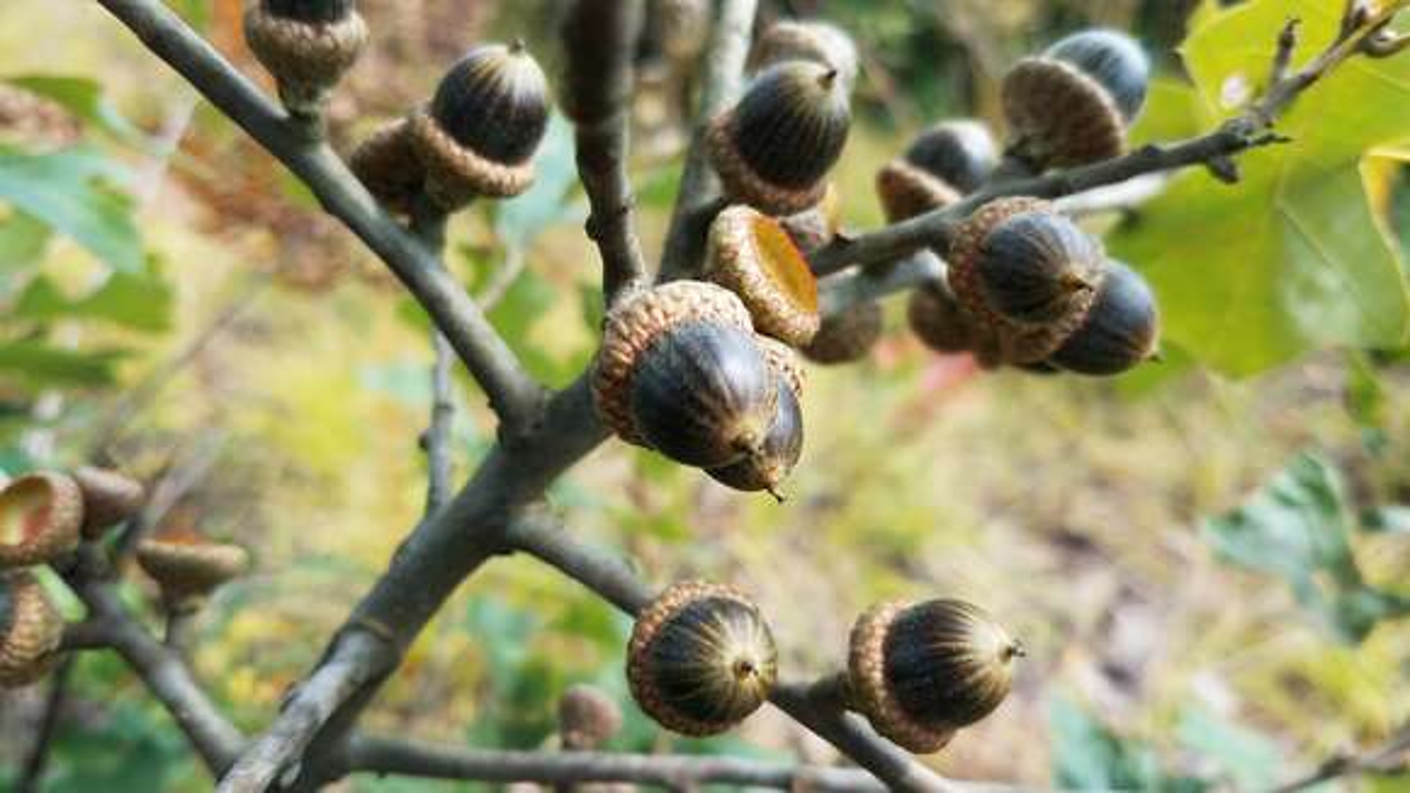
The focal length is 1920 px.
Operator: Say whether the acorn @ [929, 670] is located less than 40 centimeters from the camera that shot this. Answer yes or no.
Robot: yes
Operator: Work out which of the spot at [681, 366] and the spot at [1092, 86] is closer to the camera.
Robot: spot at [681, 366]
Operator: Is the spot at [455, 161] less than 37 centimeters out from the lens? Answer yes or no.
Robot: yes
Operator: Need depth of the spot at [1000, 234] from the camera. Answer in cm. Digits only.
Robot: 15.7
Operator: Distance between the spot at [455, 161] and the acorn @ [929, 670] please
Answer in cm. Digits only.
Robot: 5.8
